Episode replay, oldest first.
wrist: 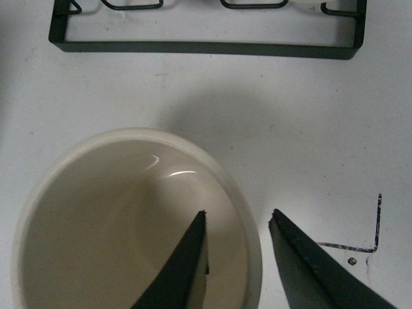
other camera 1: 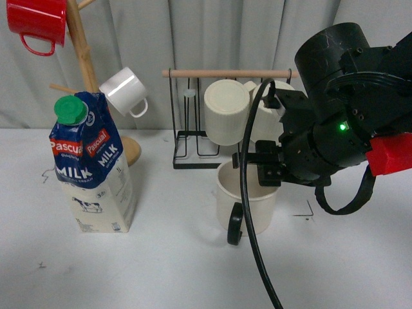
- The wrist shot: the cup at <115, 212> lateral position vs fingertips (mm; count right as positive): -60
